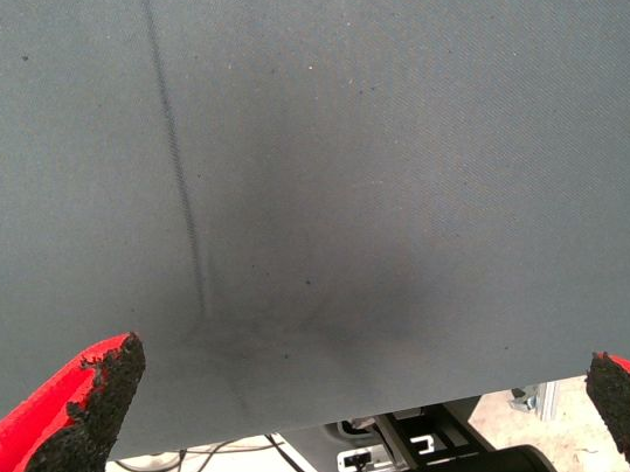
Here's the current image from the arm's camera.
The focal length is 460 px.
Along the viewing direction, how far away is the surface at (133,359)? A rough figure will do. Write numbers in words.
Nine centimetres.

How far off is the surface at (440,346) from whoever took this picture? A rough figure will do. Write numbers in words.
Twenty-two centimetres.

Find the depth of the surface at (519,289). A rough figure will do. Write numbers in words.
Twenty-one centimetres.

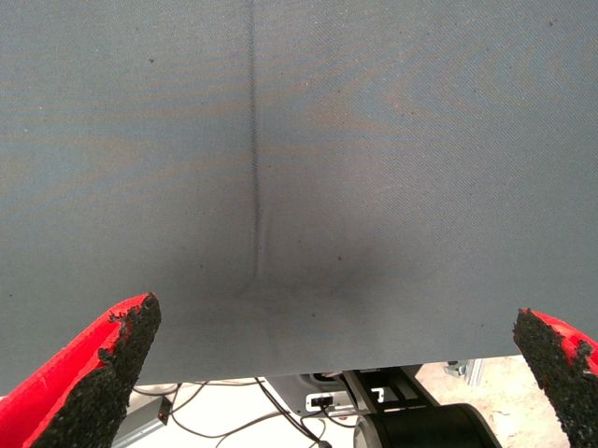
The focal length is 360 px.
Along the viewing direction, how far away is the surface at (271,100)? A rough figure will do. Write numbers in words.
Seventeen centimetres.

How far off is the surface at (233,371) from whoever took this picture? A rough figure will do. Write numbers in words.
Twenty-one centimetres.

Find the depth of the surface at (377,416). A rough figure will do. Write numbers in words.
Fifty centimetres.

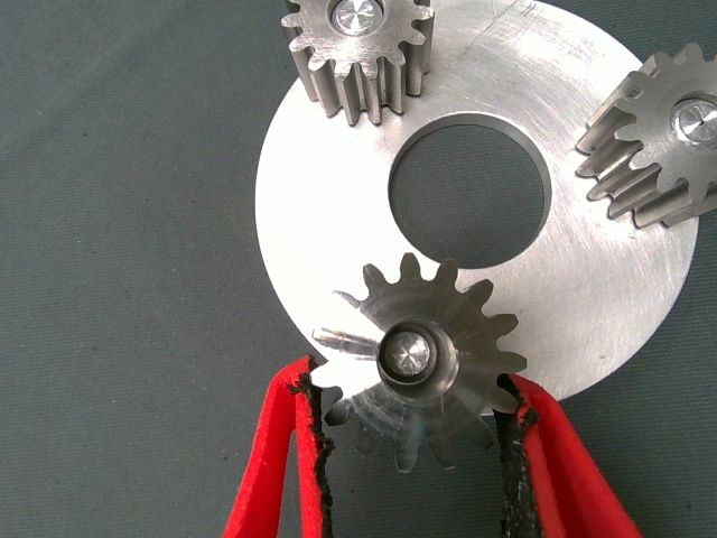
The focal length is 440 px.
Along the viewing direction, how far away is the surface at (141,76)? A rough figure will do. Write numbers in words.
Fifteen centimetres.

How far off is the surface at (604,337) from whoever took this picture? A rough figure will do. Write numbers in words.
Thirteen centimetres.

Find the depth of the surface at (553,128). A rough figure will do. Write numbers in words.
Fourteen centimetres.

